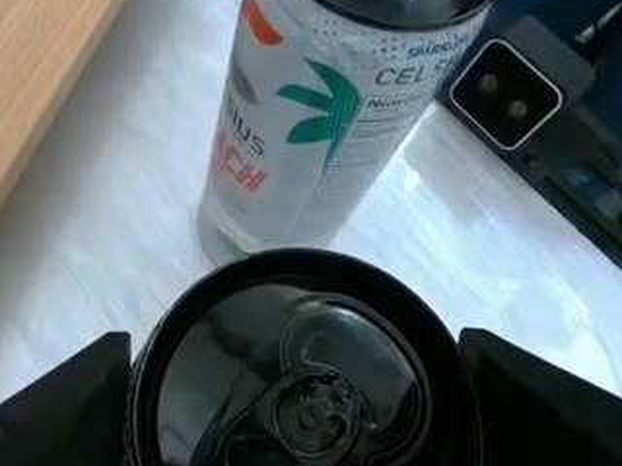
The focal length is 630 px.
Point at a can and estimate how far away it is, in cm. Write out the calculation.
Location: (302, 428)
Endpoints: (127, 419), (479, 419)
Size in the image = 479 - 127 = 352 px
Real size ≈ 5.2 cm
Distance from the camera = focal length × real size / size in the image = 630 × 5.2 / 352 = 9.3 cm
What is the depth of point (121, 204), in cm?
27.7
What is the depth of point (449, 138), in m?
0.313
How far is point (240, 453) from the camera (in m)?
0.094
